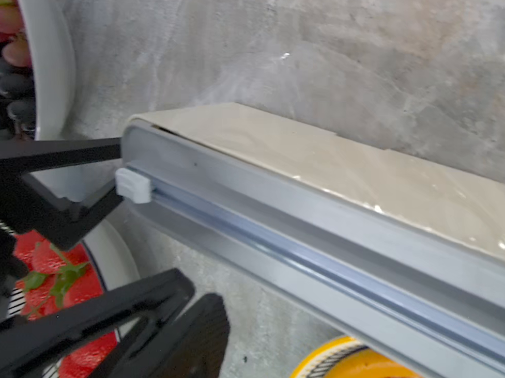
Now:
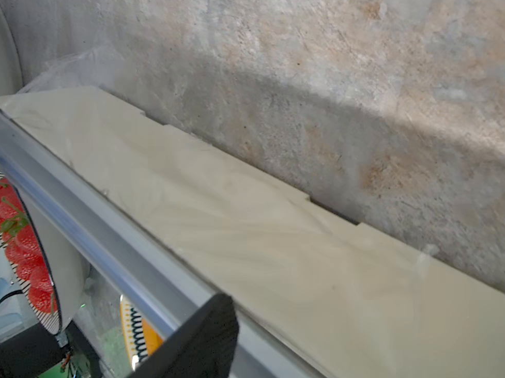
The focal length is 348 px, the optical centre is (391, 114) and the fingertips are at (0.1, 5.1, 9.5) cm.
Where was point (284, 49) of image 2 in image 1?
out of view
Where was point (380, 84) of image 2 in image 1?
out of view
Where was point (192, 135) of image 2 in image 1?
[432, 162]
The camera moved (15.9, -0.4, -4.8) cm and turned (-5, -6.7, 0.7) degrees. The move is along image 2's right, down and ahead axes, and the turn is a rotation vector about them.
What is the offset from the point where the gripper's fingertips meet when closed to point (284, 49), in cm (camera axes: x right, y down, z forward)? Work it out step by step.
Match in image 1: out of view, so can't triangulate
Depth by eye: about 15.8 cm
Right of the camera: about -4.9 cm
Down from the camera: about -2.7 cm
From the fingertips = (right, down, depth) - fingertips = (-4.9, -2.7, 15.8) - (0.1, 5.1, 9.5) = (-5.0, -7.8, 6.3) cm
Would the fingertips close on that exact spot? no
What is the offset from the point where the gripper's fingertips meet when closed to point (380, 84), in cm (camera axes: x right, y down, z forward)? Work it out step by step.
Match in image 1: out of view, so can't triangulate
Depth by eye: about 13.5 cm
Right of the camera = (x - centre x) * depth / focal length = (380 - 391) * 13.5 / 348 = -0.4 cm
Down from the camera = (y - centre y) * depth / focal length = (84 - 114) * 13.5 / 348 = -1.2 cm
From the fingertips = (right, down, depth) - fingertips = (-0.4, -1.2, 13.5) - (0.1, 5.1, 9.5) = (-0.5, -6.3, 4.0) cm
Would the fingertips close on that exact spot? no
